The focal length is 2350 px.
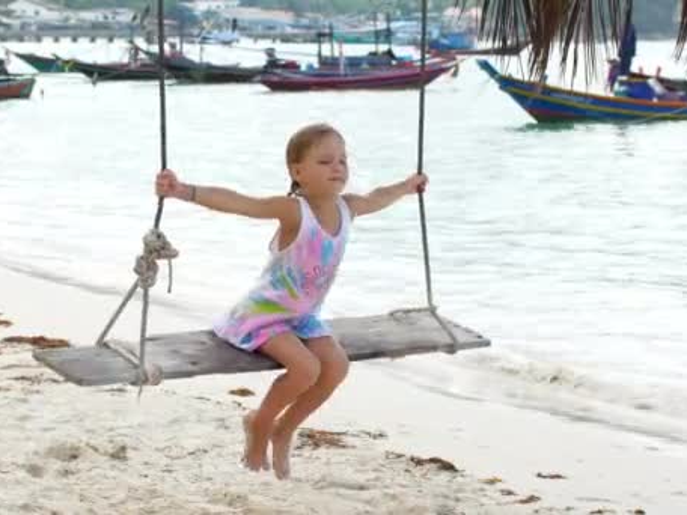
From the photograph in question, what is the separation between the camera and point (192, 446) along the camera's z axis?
7.90 metres

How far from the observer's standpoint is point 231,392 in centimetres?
961

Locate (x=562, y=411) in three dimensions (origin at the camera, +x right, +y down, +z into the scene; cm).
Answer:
(94, 66, 1011)

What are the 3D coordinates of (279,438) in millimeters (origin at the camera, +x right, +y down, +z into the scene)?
(-178, 504, 6537)

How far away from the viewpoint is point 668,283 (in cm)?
1887

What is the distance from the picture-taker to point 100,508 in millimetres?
6641

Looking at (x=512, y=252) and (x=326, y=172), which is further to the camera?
(x=512, y=252)

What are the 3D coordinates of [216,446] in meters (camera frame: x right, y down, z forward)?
(-0.43, 0.64, 7.90)

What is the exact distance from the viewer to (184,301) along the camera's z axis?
15.7 metres

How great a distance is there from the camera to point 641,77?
57.9m

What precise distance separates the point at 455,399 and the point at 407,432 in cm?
138

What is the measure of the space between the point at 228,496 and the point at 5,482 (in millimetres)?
655

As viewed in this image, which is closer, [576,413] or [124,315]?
[576,413]

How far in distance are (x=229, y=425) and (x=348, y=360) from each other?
7.35 feet

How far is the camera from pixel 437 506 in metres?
6.94

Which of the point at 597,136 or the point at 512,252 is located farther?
the point at 597,136

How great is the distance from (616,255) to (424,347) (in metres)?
15.9

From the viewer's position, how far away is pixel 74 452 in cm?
751

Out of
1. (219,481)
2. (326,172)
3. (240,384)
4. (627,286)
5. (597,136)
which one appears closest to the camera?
(326,172)

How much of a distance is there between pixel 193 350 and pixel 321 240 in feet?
1.45

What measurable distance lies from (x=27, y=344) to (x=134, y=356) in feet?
16.3

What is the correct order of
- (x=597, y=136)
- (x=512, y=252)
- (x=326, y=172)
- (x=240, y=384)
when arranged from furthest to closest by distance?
(x=597, y=136)
(x=512, y=252)
(x=240, y=384)
(x=326, y=172)

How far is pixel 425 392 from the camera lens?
10.3 m
